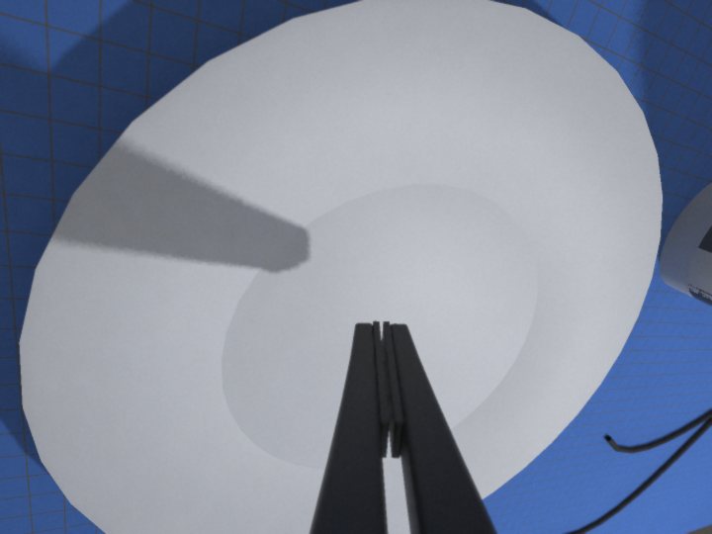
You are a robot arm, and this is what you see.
Estimate the real-world distance between point (106, 131) and point (627, 148).
Approx. 0.170 metres.
the depth at the plate at (325, 229)?
Approx. 0.133 metres.
How far would I have to move to get from the plate at (325, 229) to point (517, 469) in a straight line?
Approx. 0.187 metres.
I need the depth offset of point (517, 469) relative to point (627, 148), please.
Approx. 0.079 metres.
